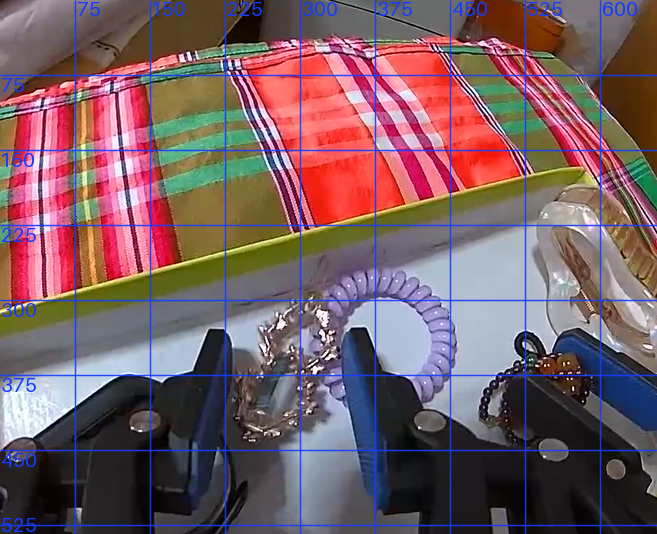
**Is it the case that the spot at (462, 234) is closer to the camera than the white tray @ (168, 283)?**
No.

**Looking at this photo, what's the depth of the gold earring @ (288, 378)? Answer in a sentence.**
I'd estimate 0.126 meters.

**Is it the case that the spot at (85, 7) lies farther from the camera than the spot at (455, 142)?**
Yes.

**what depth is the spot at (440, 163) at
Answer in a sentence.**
It's about 0.191 meters away.

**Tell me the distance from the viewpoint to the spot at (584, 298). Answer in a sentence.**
Its depth is about 0.160 meters.

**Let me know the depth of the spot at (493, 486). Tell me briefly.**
About 0.071 meters from the camera.

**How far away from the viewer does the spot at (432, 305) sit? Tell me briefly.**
0.150 meters from the camera.

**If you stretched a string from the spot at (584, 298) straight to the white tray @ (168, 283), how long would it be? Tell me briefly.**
Looks like 0.164 meters.

